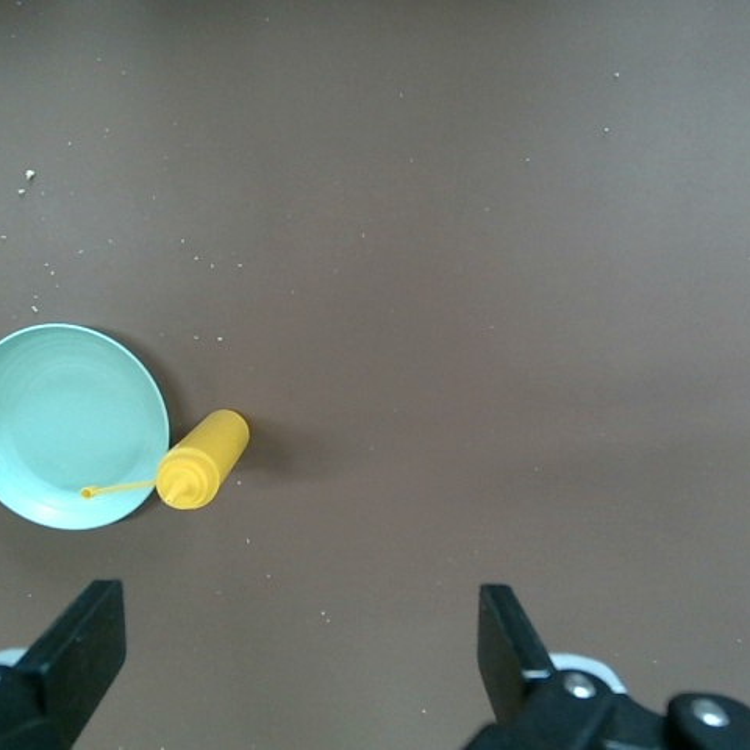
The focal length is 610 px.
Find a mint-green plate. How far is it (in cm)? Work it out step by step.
Location: (64, 413)
Edges: (28, 519), (98, 333)
Apparent size = √((98 − 28)² + (519 − 333)²) = 199 px
Actual size ≈ 19.5 cm
Depth = focal length × actual size ÷ apparent size = 610 × 19.5 ÷ 199 = 59.8 cm
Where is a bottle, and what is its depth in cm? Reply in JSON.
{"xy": [192, 469], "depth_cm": 43.4}
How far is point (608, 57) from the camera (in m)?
0.523
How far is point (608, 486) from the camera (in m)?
0.583
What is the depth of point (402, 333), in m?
0.565
